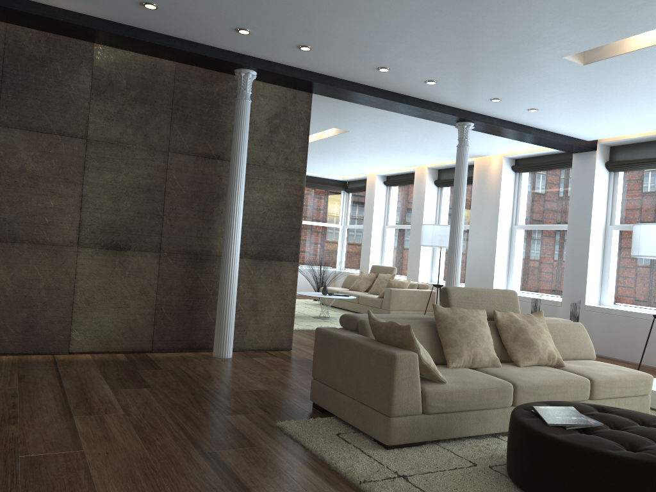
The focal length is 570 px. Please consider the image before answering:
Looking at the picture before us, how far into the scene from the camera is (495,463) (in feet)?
10.6

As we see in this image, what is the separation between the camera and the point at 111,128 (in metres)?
5.38

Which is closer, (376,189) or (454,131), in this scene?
(454,131)

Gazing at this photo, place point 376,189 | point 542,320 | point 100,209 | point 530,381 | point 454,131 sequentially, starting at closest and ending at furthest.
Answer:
point 530,381 → point 542,320 → point 100,209 → point 454,131 → point 376,189

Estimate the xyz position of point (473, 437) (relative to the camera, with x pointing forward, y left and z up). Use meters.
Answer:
(3.67, -0.94, -1.24)

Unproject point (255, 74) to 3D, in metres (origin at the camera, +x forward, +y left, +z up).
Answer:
(5.75, 0.74, 1.74)

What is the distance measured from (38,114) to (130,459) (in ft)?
11.5

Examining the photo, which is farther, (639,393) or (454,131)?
(454,131)

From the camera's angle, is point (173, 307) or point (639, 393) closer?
point (639, 393)

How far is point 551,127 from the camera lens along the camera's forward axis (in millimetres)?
7460

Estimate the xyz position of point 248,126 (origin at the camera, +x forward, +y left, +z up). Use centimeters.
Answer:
(575, 81, 121)

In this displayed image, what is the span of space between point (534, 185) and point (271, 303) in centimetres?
552

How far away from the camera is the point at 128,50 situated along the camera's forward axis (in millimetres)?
5403

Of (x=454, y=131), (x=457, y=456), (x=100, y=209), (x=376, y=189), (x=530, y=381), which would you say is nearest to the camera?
(x=457, y=456)

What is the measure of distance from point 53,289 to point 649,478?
4795mm

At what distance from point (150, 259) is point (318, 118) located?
11.4 ft

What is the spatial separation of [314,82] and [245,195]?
54.8 inches

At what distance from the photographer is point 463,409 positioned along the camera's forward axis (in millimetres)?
3551

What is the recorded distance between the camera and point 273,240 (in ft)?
20.4

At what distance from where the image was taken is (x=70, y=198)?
17.2ft

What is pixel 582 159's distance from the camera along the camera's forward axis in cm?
835

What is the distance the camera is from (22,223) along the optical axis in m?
5.05

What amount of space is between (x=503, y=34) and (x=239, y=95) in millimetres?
2571
